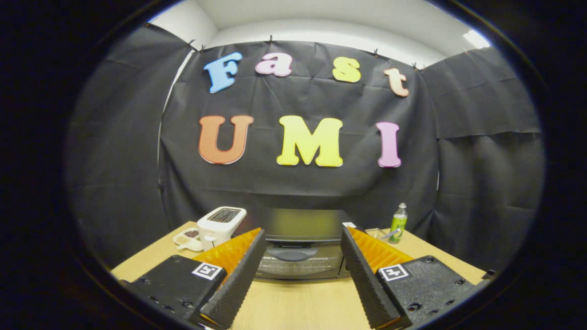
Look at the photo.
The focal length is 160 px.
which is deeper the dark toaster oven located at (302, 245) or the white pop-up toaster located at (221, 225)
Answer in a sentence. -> Seen from the camera, of the dark toaster oven located at (302, 245) and the white pop-up toaster located at (221, 225) the further one is the white pop-up toaster.
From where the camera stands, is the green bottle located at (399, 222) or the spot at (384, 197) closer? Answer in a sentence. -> For the green bottle located at (399, 222) versus the spot at (384, 197), closer to the camera is the green bottle located at (399, 222).
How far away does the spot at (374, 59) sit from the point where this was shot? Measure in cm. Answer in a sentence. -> The image puts the spot at (374, 59) at a depth of 94.4 cm.
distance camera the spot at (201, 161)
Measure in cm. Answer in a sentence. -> The spot at (201, 161) has a depth from the camera of 76.2 cm.
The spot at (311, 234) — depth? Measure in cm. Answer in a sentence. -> The camera sees the spot at (311, 234) at a depth of 33.3 cm.
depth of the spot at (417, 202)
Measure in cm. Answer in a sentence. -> From where the picture was taken, the spot at (417, 202) is about 76.8 cm away.
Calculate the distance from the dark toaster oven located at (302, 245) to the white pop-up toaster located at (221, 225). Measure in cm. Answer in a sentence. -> The direct distance between the dark toaster oven located at (302, 245) and the white pop-up toaster located at (221, 225) works out to 24.0 cm.
